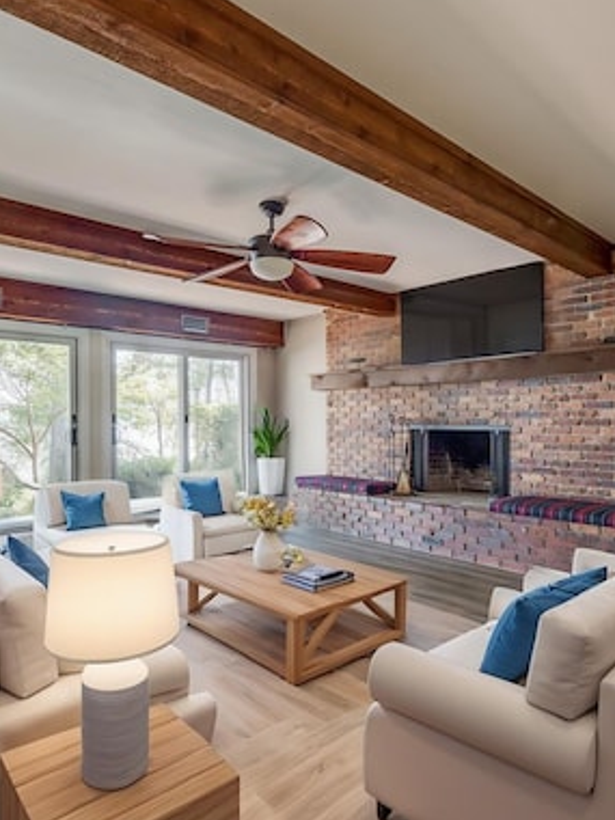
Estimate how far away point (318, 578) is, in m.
3.06
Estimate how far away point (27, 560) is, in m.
2.17
